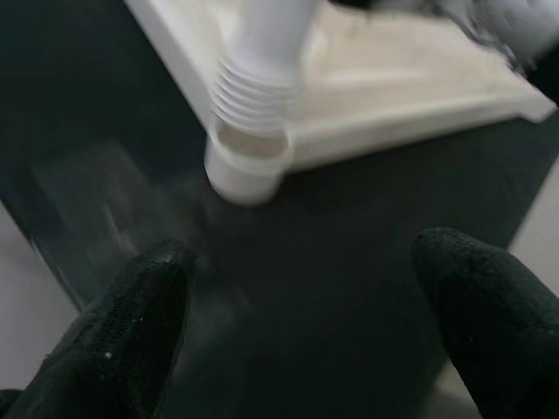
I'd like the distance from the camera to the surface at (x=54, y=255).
18.4 centimetres
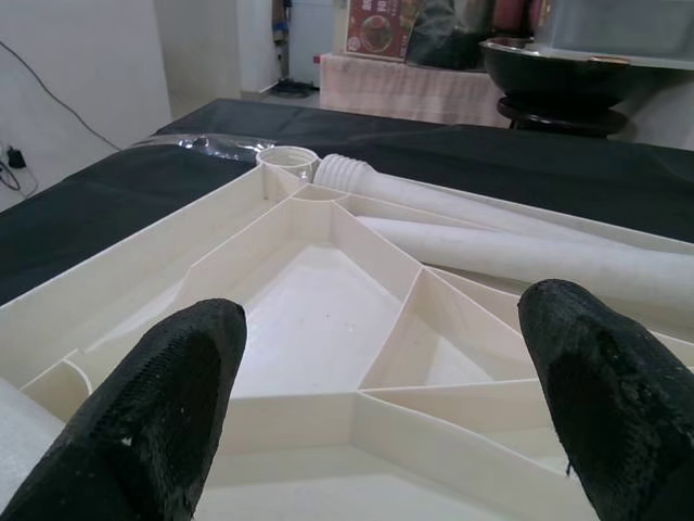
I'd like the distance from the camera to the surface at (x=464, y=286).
24.4 centimetres
